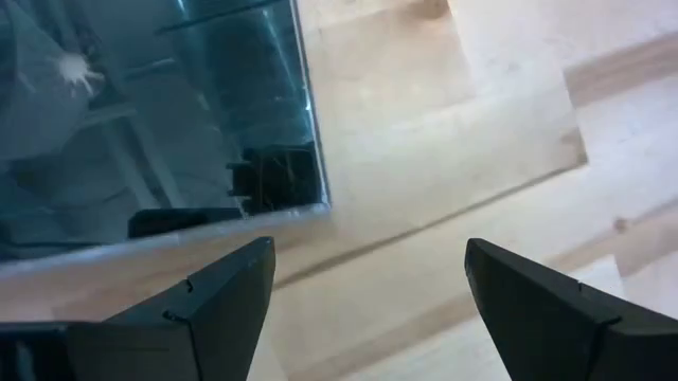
Is the spot at pixel column 120, row 116 nearer the camera than the spot at pixel column 522, row 100 is? Answer in JSON.
Answer:
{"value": true}
The spot at pixel column 85, row 259 vs the spot at pixel column 457, row 126, which is nearer the lens? Answer in JSON.
Answer:
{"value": "spot at pixel column 85, row 259"}
Does the spot at pixel column 391, row 129 sit beyond the 5.9 cm mark from the camera? Answer in JSON.
Answer:
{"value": true}
Depth of the spot at pixel column 417, row 158 from the viewer in cm? Answer in JSON.
Answer:
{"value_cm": 13.7}
Need depth of the spot at pixel column 228, row 70 from the camera. (Unit: cm) Answer in JSON.
Answer:
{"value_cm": 12.2}
Estimate the true distance between the spot at pixel column 228, row 70 and the spot at pixel column 522, row 100. (Unit: cm) Answer in JSON.
Answer:
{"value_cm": 11.9}
Find the real distance, not the image one, between the spot at pixel column 417, row 158 and the spot at pixel column 457, row 126. (Unit: cm) Answer in JSON.
Answer:
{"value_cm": 2.1}
